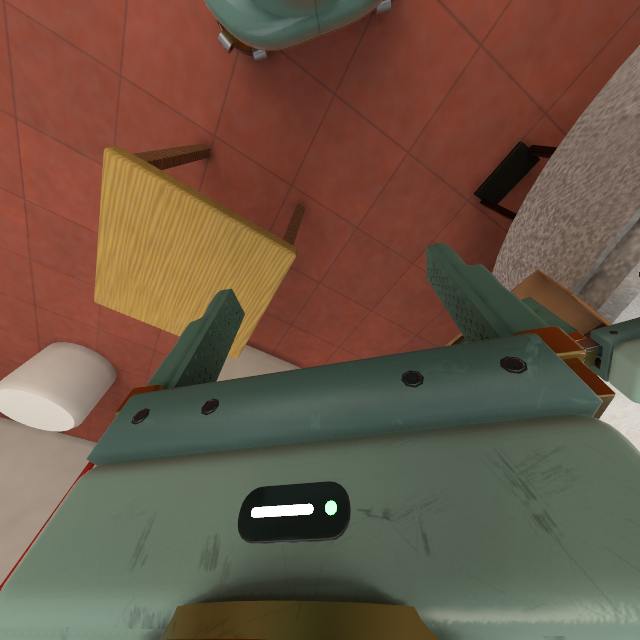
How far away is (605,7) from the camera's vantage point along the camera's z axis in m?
0.691

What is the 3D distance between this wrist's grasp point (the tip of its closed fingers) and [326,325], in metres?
1.223

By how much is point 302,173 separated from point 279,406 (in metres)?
1.051

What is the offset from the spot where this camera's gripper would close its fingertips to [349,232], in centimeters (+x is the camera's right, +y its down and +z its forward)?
(11.8, -34.1, 92.3)

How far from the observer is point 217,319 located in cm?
13.2

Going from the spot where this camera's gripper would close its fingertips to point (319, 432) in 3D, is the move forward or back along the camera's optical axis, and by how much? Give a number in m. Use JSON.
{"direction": "back", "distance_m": 0.098}

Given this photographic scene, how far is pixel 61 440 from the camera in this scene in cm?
212.8

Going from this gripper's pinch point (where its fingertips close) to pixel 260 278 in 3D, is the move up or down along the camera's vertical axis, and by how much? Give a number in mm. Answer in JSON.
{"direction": "up", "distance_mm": 88}

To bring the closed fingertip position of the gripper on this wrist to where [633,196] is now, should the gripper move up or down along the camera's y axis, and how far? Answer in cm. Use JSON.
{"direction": "up", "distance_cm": 13.9}

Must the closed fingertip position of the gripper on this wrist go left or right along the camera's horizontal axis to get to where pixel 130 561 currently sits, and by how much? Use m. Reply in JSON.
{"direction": "left", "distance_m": 0.035}

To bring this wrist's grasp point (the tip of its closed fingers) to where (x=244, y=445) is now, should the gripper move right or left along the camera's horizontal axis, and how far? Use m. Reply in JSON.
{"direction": "left", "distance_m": 0.021}

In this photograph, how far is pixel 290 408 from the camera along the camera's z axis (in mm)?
60

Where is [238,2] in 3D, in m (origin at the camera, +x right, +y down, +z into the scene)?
(-0.169, -0.659, 0.538)

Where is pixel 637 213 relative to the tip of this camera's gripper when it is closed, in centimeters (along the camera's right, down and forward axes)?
(40.0, -11.4, 17.9)

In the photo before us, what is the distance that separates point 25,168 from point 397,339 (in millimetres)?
1726

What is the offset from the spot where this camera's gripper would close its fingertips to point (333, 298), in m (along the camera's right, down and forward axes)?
(0.062, -0.084, 1.119)

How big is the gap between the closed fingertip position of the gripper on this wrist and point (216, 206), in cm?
55.7

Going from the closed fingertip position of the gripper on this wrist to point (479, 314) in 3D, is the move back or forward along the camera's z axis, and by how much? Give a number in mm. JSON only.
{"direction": "back", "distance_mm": 62}

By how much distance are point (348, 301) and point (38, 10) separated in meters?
1.334

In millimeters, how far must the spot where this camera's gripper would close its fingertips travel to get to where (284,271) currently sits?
536
